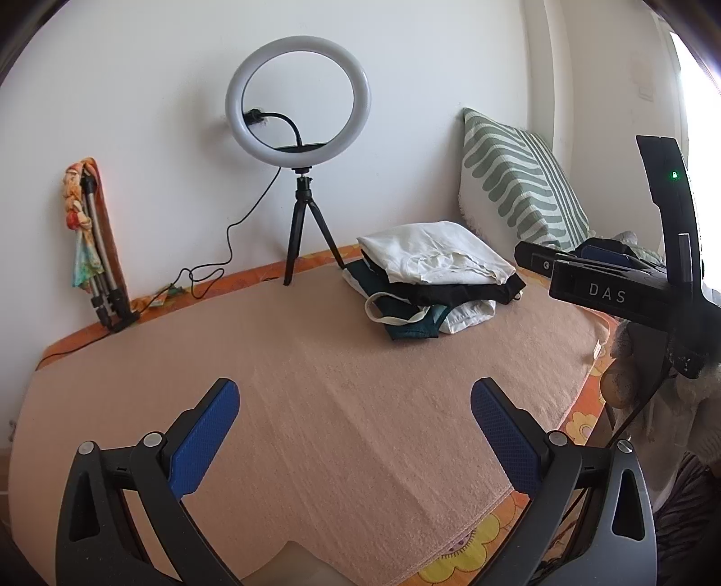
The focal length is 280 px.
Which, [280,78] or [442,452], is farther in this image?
[280,78]

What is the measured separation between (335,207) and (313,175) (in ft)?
0.343

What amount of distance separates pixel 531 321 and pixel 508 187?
0.486 m

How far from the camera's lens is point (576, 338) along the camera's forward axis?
1.233 ft

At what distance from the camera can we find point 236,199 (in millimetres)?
530

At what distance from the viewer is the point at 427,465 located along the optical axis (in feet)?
0.779

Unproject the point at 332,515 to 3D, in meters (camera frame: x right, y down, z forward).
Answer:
(-0.021, 0.195, 0.195)

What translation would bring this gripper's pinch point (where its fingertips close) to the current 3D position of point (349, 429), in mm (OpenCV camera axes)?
(-6, 107, 148)

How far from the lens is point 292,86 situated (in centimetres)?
45.8

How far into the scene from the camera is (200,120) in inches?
15.82

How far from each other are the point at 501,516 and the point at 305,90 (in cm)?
76.9

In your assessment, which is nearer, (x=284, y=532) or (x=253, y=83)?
(x=284, y=532)

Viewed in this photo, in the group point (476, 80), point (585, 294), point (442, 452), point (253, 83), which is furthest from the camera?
point (476, 80)

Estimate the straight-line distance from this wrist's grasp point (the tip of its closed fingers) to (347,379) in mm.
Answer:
222

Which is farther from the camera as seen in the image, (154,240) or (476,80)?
(476,80)

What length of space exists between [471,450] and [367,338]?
0.726 feet

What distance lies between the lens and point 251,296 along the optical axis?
507mm

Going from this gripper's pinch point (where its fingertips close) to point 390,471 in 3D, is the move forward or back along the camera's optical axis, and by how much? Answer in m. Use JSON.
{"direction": "forward", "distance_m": 0.105}

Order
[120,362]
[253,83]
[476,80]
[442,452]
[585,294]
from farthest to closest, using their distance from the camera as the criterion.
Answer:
[476,80]
[253,83]
[120,362]
[442,452]
[585,294]

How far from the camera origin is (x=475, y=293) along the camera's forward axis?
16.85 inches

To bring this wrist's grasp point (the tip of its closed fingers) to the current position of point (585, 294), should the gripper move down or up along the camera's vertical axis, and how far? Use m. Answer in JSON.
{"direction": "up", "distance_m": 0.037}

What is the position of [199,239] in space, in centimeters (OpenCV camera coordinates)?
(-33.5, -12.9, 52.3)

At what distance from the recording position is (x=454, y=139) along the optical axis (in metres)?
0.754

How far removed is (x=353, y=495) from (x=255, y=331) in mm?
289

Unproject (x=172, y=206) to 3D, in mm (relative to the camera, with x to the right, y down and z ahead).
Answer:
(-373, -191, 456)

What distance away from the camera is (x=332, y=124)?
0.555 metres

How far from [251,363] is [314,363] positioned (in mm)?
88
